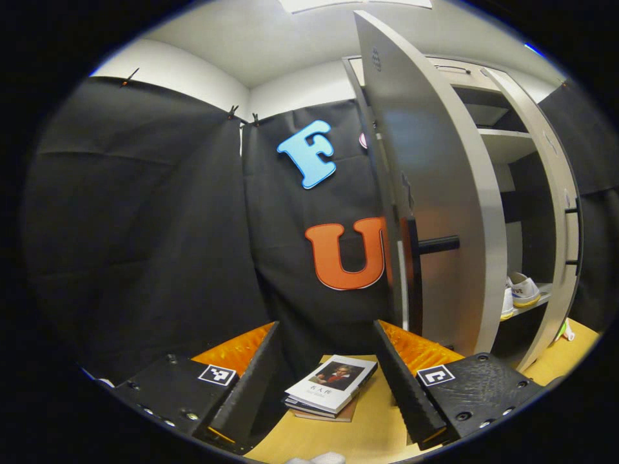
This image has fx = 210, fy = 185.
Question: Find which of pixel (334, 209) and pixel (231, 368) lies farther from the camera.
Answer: Pixel (334, 209)

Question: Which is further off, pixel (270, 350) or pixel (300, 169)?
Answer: Pixel (300, 169)

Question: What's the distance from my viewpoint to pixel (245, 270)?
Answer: 77.2 centimetres

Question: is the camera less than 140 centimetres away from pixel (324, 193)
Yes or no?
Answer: Yes

